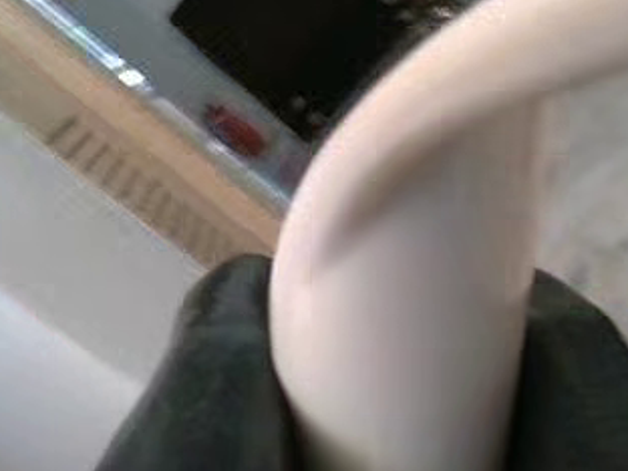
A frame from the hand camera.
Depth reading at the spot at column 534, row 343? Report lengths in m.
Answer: 0.073
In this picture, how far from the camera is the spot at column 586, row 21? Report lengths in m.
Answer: 0.069
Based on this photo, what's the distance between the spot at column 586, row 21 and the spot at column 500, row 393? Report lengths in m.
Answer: 0.032
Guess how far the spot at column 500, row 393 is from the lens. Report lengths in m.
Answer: 0.068
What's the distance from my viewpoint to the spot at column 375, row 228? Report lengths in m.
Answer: 0.059
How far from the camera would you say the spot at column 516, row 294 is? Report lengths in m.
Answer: 0.066
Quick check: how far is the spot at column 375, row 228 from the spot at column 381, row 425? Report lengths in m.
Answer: 0.018
